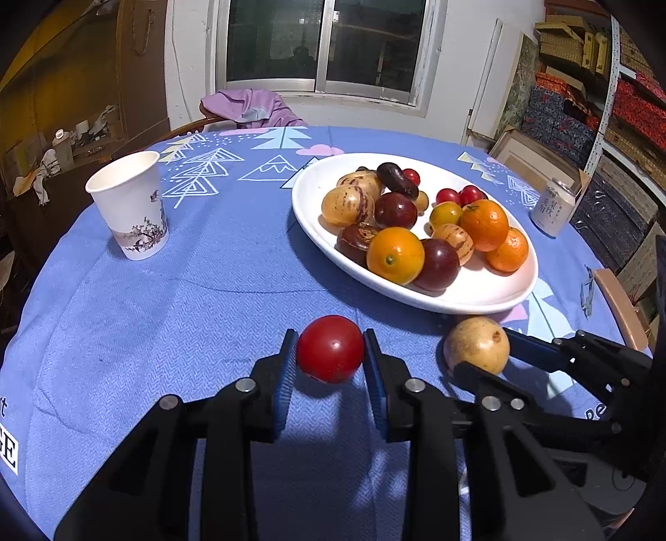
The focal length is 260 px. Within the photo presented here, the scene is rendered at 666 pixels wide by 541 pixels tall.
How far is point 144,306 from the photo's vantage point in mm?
157

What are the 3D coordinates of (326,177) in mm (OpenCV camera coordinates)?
(-3, -108, 274)

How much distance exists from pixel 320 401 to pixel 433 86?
1.517 m

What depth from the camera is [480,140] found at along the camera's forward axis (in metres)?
1.223

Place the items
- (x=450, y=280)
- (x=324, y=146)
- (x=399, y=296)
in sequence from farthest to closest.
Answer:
1. (x=324, y=146)
2. (x=450, y=280)
3. (x=399, y=296)

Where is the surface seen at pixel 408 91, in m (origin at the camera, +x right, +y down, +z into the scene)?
(0.456, -1.048, 1.145)

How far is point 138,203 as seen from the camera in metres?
0.156

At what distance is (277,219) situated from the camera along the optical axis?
0.245 metres

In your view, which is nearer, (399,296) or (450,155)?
(399,296)

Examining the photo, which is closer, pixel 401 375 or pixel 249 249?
pixel 401 375

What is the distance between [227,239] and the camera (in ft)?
0.718

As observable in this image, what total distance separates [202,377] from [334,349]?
3.49 inches

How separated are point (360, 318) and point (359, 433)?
79 millimetres

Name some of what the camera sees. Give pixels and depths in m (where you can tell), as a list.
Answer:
- plate (491,291): 0.194 m
- white paper cup (129,203): 0.150 m
- drink can (551,208)
- red tomato (329,348): 0.103 m

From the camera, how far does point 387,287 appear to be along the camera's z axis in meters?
0.148

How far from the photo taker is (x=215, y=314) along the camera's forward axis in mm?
164

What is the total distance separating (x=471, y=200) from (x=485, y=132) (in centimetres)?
146.3

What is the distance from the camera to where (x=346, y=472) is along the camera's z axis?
105mm
